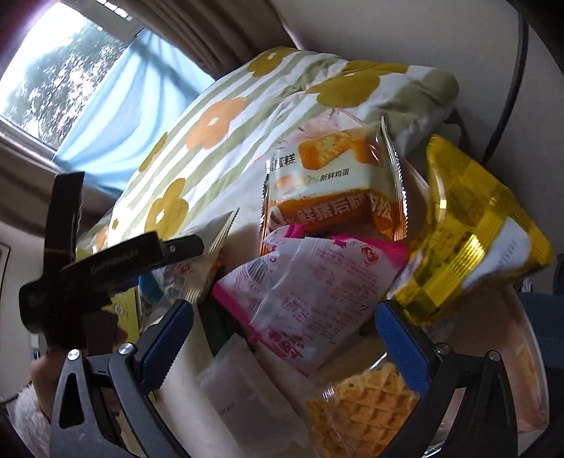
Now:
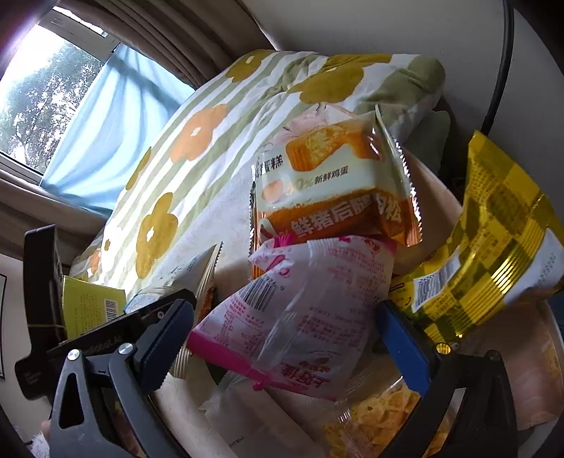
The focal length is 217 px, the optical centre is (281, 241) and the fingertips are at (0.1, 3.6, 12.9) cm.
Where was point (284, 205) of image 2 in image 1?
[293, 196]
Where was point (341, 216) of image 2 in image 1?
[339, 210]
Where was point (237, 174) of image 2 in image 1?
[251, 166]
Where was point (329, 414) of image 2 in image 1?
[314, 390]
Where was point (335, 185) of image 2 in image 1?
[336, 184]
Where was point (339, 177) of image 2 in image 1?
[341, 177]
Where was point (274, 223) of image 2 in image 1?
[283, 211]
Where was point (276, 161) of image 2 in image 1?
[289, 158]
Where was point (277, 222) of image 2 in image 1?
[285, 210]
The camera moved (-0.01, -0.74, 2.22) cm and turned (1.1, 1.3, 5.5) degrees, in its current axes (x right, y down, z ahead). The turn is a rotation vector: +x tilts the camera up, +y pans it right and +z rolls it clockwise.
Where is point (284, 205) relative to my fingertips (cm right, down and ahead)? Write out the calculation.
In image 1: (293, 196)
Lens distortion: small
Without the rotation = (293, 196) rotated by (-1.1, -1.3, -5.5) degrees = (284, 200)
Shift in y = 200 - 205 = -5 px, too small to triangulate
Depth ≈ 12.5 cm
Right of the camera = (x - centre x) · depth / focal length = (284 - 281) · 12.5 / 217 = 0.2 cm
Down from the camera = (y - centre y) · depth / focal length = (205 - 241) · 12.5 / 217 = -2.1 cm
From the fingertips = (right, down, depth) - fingertips = (0.2, -2.1, 12.5) - (0.1, 3.6, 12.9) = (0.1, -5.7, -0.4) cm
Would the fingertips close on that exact spot? no
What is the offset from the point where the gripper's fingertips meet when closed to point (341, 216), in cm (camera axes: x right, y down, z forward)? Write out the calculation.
In image 1: (339, 210)
Lens distortion: small
Without the rotation = (339, 210) rotated by (-1.1, -1.3, -5.5) degrees = (331, 209)
Shift in x = 331 - 341 = -10 px
Pixels from centre = 331 - 281 = 50 px
Depth = (focal length · move right - pixels from centre · move ahead) / shift = (217 · (-0.01) - 50 · 2.22) / (-10) = (-2.17 - 111) / (-10) = -113.17 / (-10) = 11.3 cm
Right of the camera = (x - centre x) · depth / focal length = (341 - 281) · 11.3 / 217 = 3.1 cm
Down from the camera = (y - centre y) · depth / focal length = (216 - 241) · 11.3 / 217 = -1.3 cm
From the fingertips = (right, down, depth) - fingertips = (3.1, -1.3, 11.3) - (0.1, 3.6, 12.9) = (3.0, -4.9, -1.6) cm
Would the fingertips close on that exact spot? no
